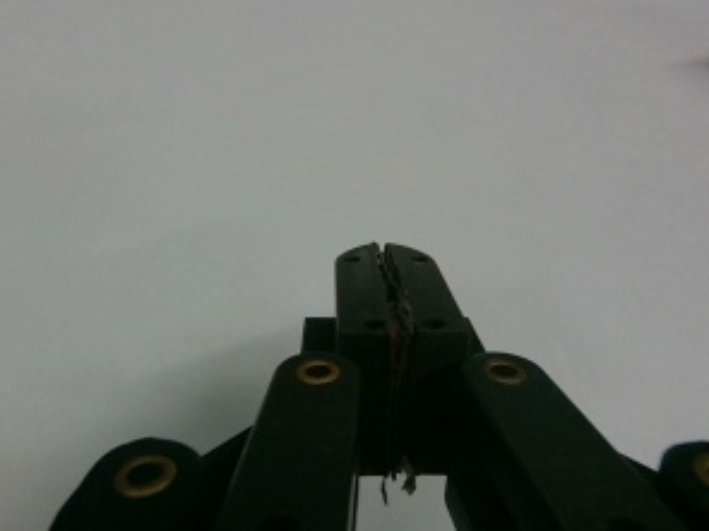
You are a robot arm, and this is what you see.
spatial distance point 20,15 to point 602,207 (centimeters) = 28
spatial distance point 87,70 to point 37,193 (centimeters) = 8
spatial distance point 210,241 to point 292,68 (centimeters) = 12
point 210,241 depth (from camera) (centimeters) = 18
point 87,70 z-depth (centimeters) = 23
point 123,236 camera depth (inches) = 7
